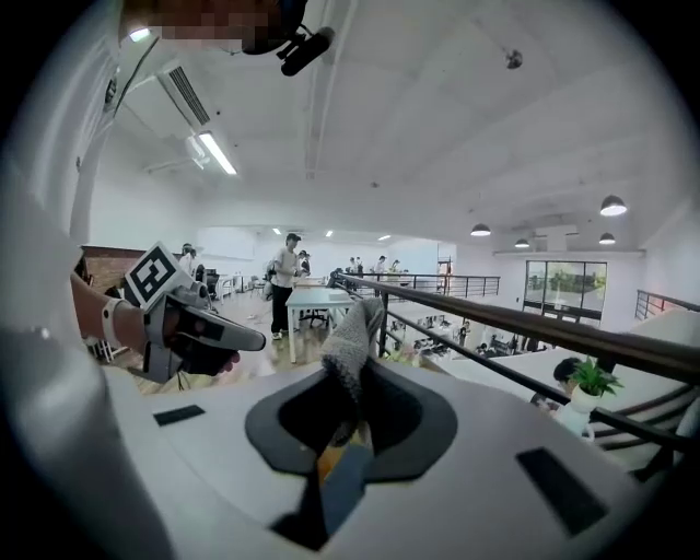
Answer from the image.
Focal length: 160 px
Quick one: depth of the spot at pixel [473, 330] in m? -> 5.22 m
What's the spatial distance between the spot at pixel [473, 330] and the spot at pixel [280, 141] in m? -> 7.76 m
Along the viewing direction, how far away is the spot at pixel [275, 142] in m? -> 2.41 m
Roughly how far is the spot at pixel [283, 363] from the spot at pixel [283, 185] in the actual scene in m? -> 3.74 m
